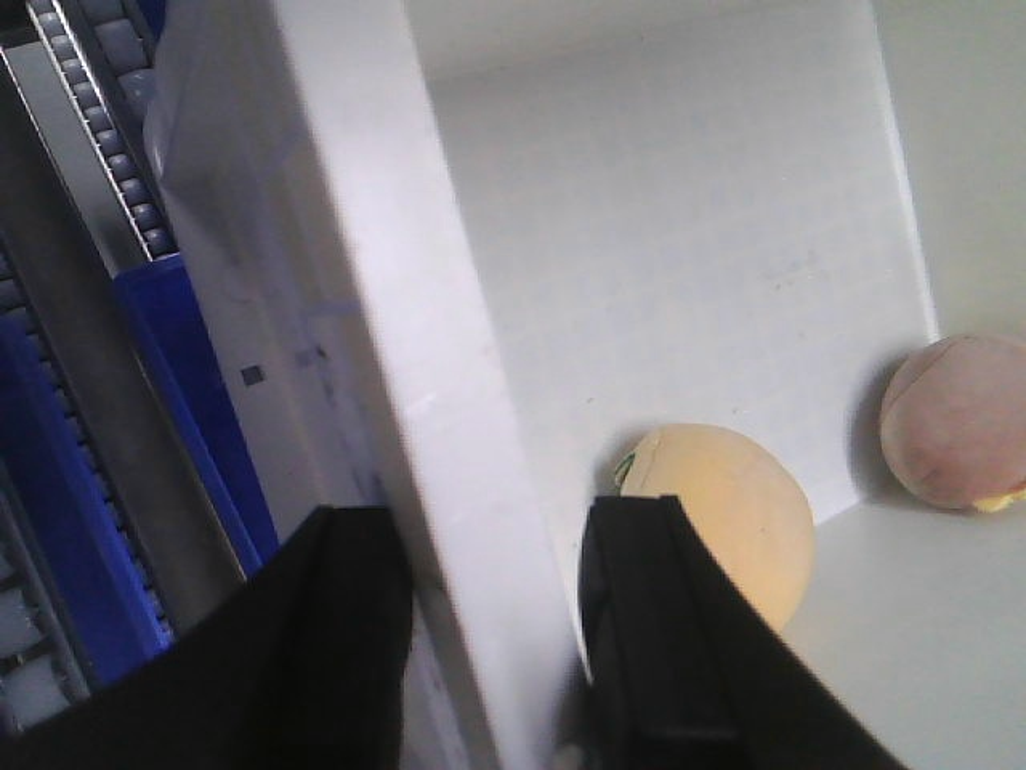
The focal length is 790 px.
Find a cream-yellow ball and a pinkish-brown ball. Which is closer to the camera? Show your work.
Cream-yellow ball: pixel (731, 514), depth ≈ 32.6 cm
Pinkish-brown ball: pixel (956, 421), depth ≈ 38.0 cm
Depths: 32.6 < 38.0
Closer to the camera: cream-yellow ball
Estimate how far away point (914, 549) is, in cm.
35.8
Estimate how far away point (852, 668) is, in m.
0.29
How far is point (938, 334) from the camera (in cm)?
43.1
